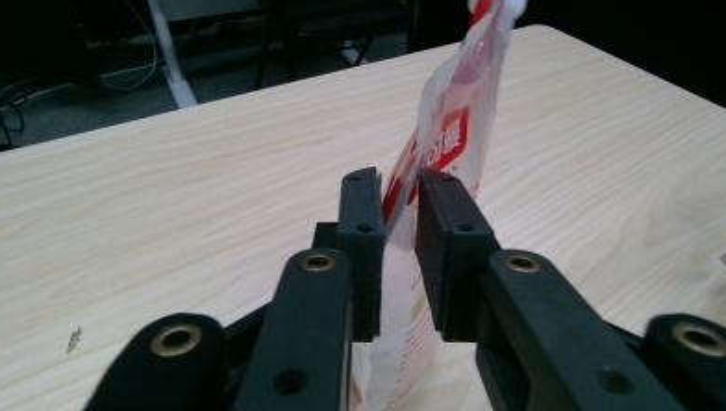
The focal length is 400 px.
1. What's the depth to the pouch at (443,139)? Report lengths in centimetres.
11.7 cm.
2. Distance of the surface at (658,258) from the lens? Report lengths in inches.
12.2 in.
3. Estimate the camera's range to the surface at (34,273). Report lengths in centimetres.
27.3 cm.
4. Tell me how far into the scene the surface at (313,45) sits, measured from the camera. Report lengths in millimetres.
1142 mm.
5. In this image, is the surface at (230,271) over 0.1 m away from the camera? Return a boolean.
True
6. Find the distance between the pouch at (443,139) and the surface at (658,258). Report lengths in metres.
0.290 m.
